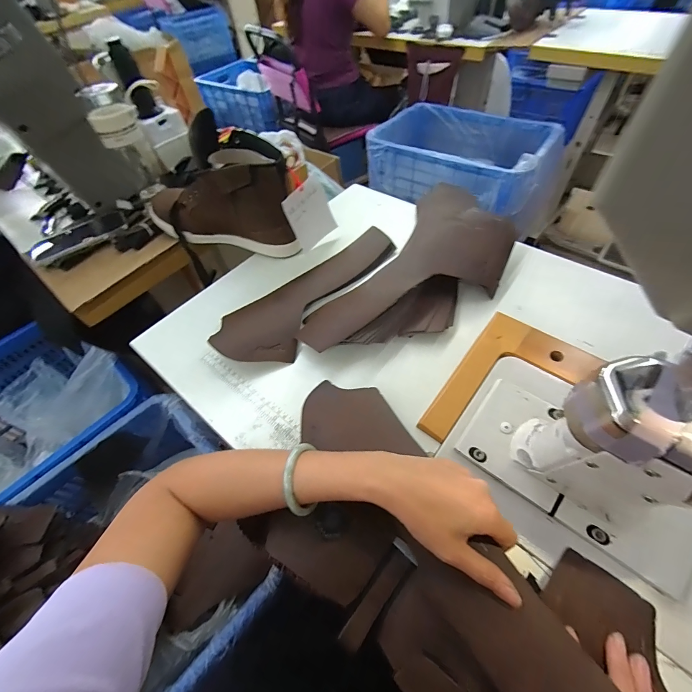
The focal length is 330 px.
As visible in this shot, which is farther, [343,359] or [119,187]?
[119,187]

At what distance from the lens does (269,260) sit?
1.844 ft

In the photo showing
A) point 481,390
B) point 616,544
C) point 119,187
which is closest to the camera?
point 616,544

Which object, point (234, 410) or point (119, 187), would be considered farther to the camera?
point (119, 187)

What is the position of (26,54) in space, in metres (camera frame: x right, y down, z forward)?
(-0.455, -0.415, 0.462)

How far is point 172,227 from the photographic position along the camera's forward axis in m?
0.562

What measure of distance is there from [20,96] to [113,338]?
38.2 cm

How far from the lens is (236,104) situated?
1.646 m

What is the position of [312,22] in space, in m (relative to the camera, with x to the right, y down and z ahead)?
(-0.120, -1.160, 1.166)

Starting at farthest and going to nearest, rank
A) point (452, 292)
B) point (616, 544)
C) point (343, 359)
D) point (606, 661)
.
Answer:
1. point (452, 292)
2. point (343, 359)
3. point (616, 544)
4. point (606, 661)

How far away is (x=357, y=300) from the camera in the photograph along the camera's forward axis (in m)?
0.449

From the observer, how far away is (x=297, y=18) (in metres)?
1.190

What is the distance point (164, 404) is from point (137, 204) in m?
0.388

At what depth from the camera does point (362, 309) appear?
444mm

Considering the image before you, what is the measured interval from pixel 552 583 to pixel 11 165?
50.74 inches

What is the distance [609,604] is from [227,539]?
1.539 ft

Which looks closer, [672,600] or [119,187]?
[672,600]

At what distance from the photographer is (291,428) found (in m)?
0.388

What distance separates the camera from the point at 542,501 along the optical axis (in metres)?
0.311

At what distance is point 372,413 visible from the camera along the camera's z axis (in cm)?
36.8

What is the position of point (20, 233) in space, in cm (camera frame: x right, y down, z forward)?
(-66.7, -22.9, 66.5)

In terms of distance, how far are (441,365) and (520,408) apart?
10.0 cm

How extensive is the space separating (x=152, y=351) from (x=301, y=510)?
33.5cm
